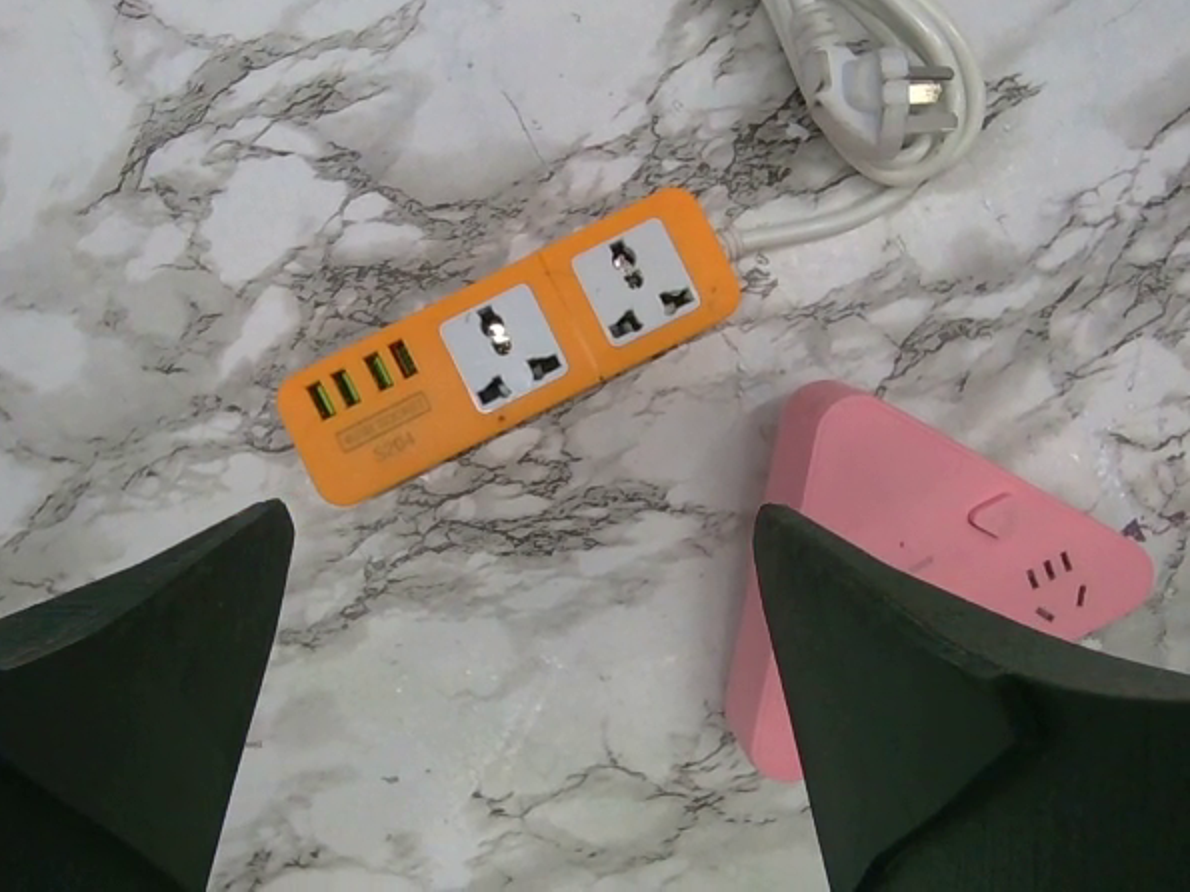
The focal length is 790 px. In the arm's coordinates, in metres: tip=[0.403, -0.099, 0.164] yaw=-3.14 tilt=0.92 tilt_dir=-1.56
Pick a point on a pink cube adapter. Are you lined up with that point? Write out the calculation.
Pink cube adapter: at (877, 477)
Spot straight below the gripper: (542, 489)
Gap right in the picture: about 0.108 m
Gap up in the picture: about 0.005 m
Picture right, in the arm's axes = (cos(yaw), sin(yaw)) = (cos(-3.14), sin(-3.14)) = (-1.000, -0.002)
Picture up, in the arm's axes = (-sin(yaw), cos(yaw)) = (0.002, -1.000)
Move = gap right * picture right + gap up * picture up = 0.108 * (-1.000, -0.002) + 0.005 * (0.002, -1.000) = (-0.108, -0.005) m
Goal = tip + move = (0.403, -0.099) + (-0.108, -0.005) = (0.295, -0.104) m
Distance to move = sqrt((-0.108)^2 + (-0.005)^2) = 0.108 m
Lined up (within 0.02 m)? 0.108 >= 0.02, so no
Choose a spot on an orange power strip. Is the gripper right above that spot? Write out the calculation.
Orange power strip: at (623, 291)
Spot straight below the gripper: (542, 489)
Gap right in the picture: about 0.028 m
Gap up in the picture: about 0.067 m
Picture right, in the arm's axes = (cos(yaw), sin(yaw)) = (cos(-3.14), sin(-3.14)) = (-1.000, -0.002)
Picture up, in the arm's axes = (-sin(yaw), cos(yaw)) = (0.002, -1.000)
Move = gap right * picture right + gap up * picture up = 0.028 * (-1.000, -0.002) + 0.067 * (0.002, -1.000) = (-0.028, -0.067) m
Goal = tip + move = (0.403, -0.099) + (-0.028, -0.067) = (0.375, -0.166) m
Distance to move = sqrt((-0.028)^2 + (-0.067)^2) = 0.073 m
Lined up (within 0.02 m)? 0.073 >= 0.02, so no
